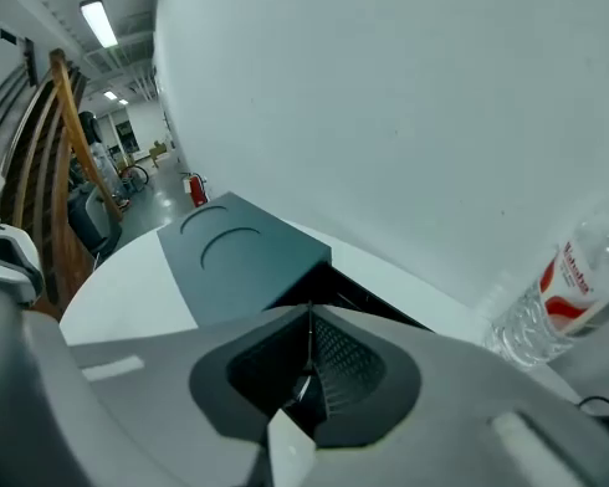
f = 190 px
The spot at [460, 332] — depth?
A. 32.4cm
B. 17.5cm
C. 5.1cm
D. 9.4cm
B

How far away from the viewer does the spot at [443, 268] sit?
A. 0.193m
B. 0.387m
A

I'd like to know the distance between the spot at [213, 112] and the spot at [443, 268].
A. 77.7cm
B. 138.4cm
A

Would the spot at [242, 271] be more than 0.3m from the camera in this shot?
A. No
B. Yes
A

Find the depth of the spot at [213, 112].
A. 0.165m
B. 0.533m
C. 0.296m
B

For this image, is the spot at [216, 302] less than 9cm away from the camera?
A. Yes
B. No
B

